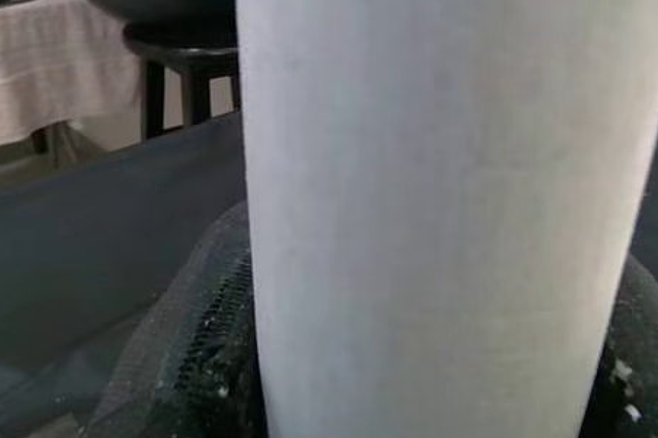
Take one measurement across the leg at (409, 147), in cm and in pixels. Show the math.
Physical span ≈ 4.1 cm
Opposite edges: (244, 147), (654, 147)
Apparent span = 654 − 244 = 410 px
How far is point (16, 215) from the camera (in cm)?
33.5
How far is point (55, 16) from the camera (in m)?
0.859
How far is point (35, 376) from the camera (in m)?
0.239
